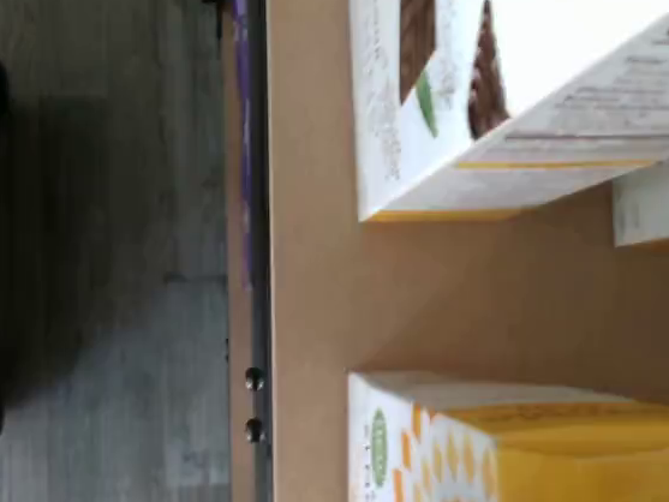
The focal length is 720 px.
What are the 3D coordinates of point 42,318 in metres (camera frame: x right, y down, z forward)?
(-0.368, 0.086, 0.916)

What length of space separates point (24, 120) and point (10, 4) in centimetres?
15.5

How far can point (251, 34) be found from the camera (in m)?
0.301

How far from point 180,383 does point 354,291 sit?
0.738 metres

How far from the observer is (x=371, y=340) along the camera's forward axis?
245 mm

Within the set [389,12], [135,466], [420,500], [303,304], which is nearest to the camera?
[420,500]

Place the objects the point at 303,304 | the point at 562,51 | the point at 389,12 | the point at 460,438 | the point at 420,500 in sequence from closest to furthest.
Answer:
the point at 562,51, the point at 460,438, the point at 420,500, the point at 389,12, the point at 303,304

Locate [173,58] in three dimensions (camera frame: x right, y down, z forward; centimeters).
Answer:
(-21.6, -25.8, 98.0)

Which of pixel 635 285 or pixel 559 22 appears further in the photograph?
pixel 635 285

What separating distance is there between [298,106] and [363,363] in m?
0.091

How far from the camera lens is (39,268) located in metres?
0.922

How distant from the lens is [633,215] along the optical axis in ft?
0.825

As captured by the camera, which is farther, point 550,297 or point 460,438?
point 550,297

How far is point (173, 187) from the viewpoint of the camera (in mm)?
962

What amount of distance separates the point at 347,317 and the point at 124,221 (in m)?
0.757

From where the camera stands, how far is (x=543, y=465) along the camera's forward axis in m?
0.110

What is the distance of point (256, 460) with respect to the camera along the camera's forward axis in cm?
28.8

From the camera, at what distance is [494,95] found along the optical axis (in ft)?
0.416

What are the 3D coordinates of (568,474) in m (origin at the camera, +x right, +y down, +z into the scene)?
(0.035, 0.034, 0.109)

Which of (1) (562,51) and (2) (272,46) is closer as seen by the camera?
(1) (562,51)

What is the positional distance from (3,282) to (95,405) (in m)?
0.192

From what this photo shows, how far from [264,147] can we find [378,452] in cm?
12.2

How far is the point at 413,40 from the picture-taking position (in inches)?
6.69
